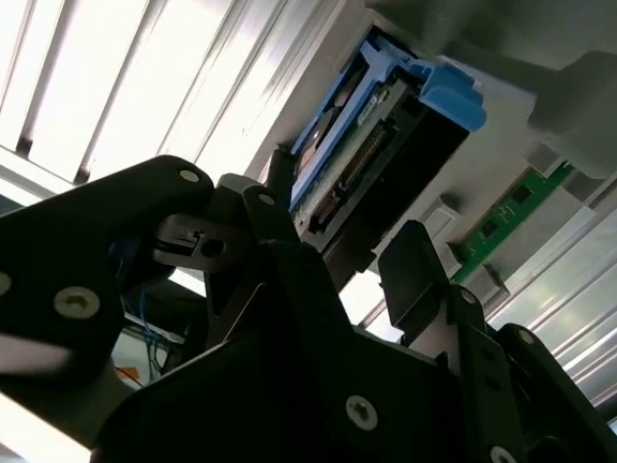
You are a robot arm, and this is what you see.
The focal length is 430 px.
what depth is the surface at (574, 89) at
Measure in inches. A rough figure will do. Its depth is about 5 in.
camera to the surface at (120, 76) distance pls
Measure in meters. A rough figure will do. It's about 0.26 m away.
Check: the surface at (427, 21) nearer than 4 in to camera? no
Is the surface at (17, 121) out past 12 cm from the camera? yes
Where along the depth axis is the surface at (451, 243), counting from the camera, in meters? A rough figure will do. I'd estimate 0.30 m.
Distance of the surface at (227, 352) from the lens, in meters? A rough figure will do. 0.07 m, roughly.
